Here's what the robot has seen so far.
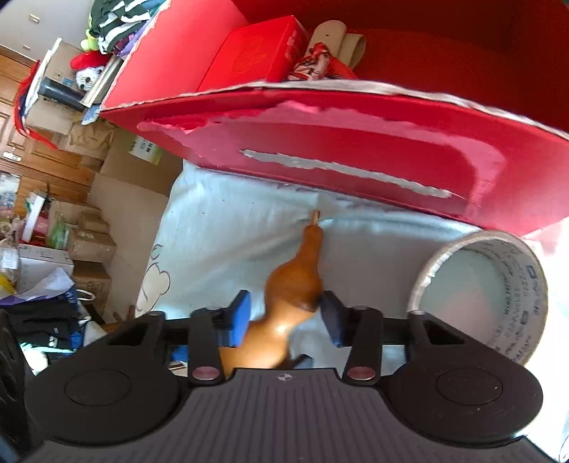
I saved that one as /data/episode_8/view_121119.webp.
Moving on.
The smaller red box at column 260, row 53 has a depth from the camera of 18.8 cm.
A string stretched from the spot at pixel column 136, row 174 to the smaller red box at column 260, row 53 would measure 111.4 cm.
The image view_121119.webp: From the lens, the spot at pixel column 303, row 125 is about 9.1 cm away.
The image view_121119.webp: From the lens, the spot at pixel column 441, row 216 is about 13.7 cm away.
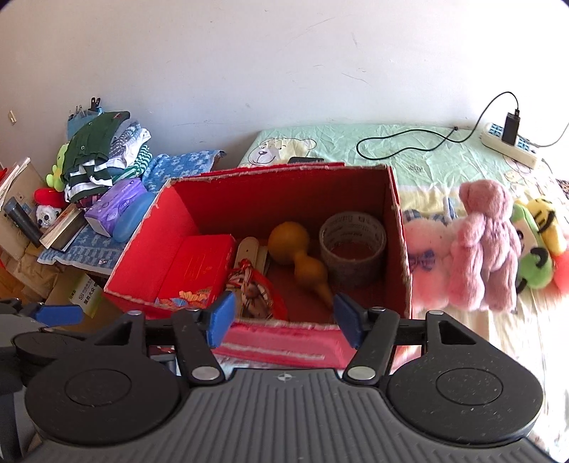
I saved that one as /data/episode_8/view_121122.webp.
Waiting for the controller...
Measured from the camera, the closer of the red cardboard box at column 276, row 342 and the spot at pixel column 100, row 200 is the red cardboard box at column 276, row 342.
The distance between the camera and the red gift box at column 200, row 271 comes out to 30.4 cm.
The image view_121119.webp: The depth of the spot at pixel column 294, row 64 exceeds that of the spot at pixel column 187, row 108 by 9.7 cm.
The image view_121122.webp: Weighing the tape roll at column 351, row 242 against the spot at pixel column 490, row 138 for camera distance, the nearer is the tape roll at column 351, row 242.
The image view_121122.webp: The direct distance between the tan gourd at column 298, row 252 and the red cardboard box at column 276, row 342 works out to 13.5 cm.
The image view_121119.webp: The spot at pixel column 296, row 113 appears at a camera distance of 8.3 cm.
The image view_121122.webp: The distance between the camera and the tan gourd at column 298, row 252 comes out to 30.5 cm.
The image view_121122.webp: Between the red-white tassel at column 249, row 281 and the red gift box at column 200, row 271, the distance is 6.6 cm.
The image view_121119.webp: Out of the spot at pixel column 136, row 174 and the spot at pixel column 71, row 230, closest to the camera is the spot at pixel column 136, row 174.
